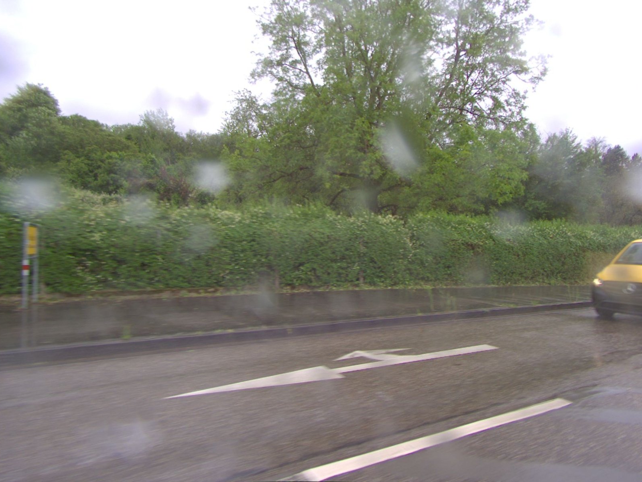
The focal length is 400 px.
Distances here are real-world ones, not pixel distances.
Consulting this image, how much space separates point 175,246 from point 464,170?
48.0 feet

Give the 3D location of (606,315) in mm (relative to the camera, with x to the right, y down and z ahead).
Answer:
(6343, 1609, 9059)

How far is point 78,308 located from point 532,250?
16.1m

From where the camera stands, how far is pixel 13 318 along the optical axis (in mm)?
8640

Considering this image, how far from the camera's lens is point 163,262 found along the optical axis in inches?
401

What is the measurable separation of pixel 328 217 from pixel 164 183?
32.4 m

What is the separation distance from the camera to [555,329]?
7654 millimetres

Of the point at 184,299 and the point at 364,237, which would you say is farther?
the point at 364,237

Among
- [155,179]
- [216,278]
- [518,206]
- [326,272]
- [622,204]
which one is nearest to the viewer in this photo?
[216,278]

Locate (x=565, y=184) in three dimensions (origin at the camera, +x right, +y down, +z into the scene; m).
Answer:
(13.51, -2.99, 22.40)

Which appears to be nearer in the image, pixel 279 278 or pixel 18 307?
pixel 18 307

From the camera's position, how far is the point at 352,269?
501 inches

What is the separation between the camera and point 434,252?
46.8ft

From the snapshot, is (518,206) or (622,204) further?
(622,204)

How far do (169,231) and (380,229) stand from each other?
6.75 metres

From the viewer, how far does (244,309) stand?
36.2 feet

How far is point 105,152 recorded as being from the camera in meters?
47.0

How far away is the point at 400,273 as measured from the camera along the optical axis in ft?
44.7

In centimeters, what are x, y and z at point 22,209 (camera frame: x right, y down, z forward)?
(-693, -70, 891)

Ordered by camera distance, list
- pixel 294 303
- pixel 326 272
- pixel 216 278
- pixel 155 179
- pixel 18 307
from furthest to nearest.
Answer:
pixel 155 179, pixel 326 272, pixel 294 303, pixel 216 278, pixel 18 307

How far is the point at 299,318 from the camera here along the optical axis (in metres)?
11.9

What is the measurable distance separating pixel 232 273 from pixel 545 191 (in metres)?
21.9

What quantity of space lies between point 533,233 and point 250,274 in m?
12.1
